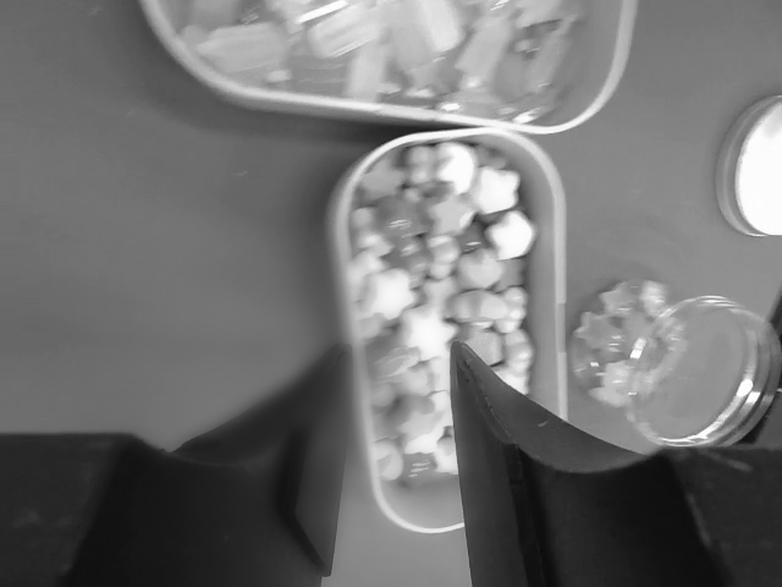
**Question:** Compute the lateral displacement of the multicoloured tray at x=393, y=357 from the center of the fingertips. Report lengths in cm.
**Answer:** left: 0.3

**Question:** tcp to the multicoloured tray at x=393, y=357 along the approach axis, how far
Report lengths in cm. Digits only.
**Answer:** 4.1

